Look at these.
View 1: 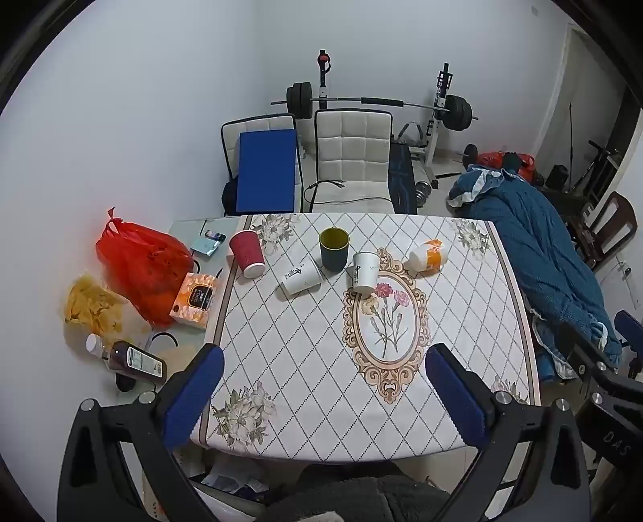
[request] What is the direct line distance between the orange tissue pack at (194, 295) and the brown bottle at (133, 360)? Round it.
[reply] 24 cm
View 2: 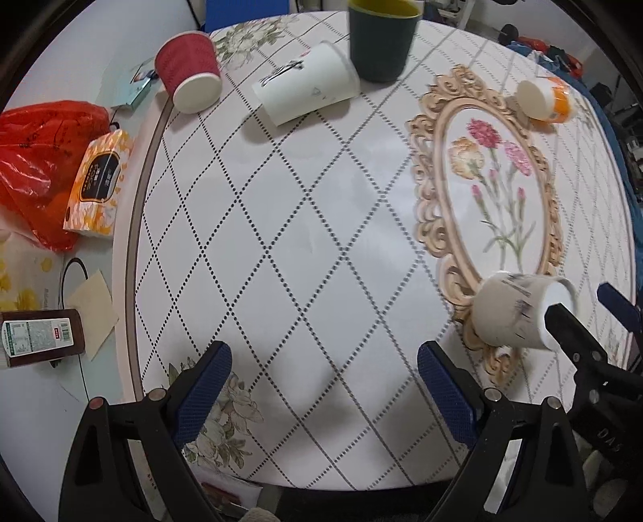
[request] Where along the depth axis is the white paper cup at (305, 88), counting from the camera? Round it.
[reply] 18 cm
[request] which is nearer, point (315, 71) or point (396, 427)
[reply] point (315, 71)
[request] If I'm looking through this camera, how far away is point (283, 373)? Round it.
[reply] 21 cm
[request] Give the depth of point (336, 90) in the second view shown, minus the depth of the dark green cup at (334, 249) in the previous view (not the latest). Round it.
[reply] -39 cm
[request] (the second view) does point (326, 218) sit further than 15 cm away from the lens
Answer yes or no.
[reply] yes
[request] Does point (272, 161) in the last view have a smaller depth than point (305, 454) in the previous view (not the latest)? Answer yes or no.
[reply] yes
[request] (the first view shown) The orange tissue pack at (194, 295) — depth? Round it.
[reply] 58 cm
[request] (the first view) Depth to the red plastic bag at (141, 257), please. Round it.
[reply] 51 cm
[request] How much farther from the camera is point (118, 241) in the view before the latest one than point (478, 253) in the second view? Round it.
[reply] 24 cm
